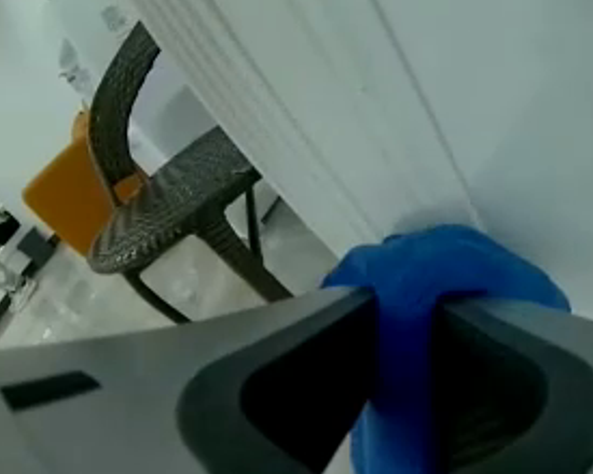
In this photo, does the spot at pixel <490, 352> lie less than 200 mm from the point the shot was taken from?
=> Yep
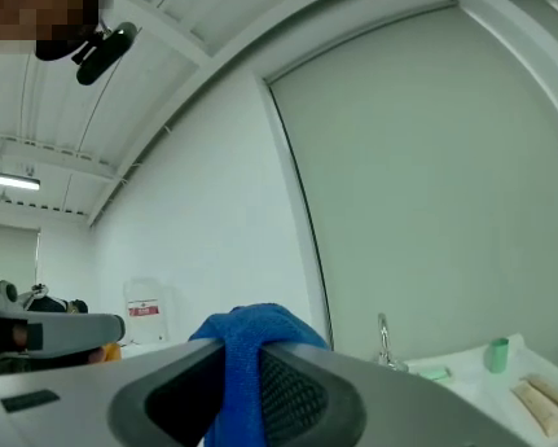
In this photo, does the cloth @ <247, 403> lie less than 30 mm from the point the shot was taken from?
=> Nope
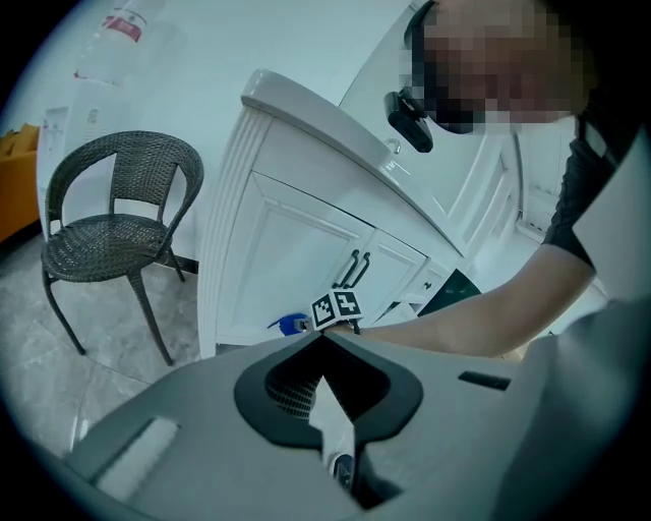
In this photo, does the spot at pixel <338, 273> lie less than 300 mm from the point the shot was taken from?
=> Nope
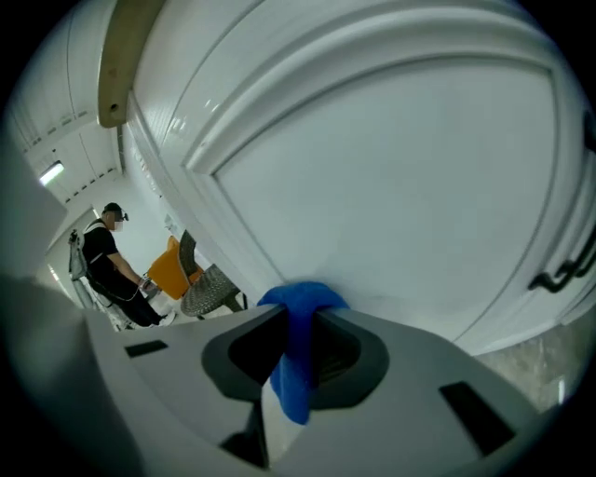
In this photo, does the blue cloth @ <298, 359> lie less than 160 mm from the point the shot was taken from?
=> Yep
